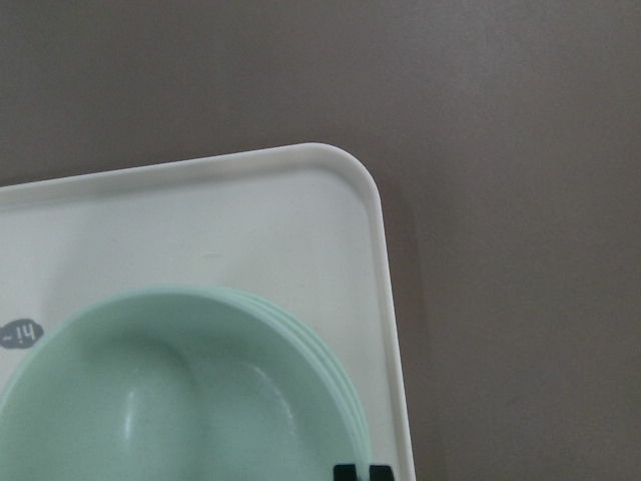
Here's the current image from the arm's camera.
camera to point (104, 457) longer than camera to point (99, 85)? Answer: No
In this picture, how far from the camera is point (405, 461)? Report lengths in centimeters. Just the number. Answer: 22.1
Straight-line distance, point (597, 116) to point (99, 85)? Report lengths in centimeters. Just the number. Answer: 26.3
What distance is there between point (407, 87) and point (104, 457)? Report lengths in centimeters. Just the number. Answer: 22.5
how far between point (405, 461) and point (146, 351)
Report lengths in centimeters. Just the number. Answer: 13.1
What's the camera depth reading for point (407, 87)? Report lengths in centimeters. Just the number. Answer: 23.9
